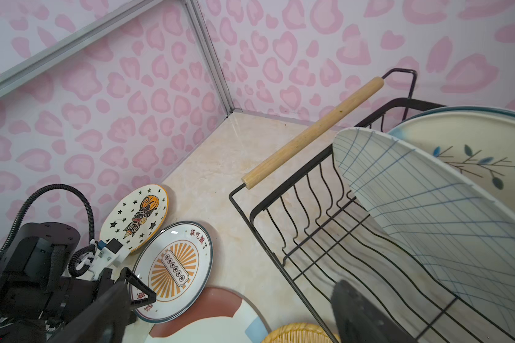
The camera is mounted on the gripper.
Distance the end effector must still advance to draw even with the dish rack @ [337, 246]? 8.3 inches in the pointing direction.
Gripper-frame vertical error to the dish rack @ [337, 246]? You'd move 7.1 inches down.
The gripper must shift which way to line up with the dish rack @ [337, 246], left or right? That's right.
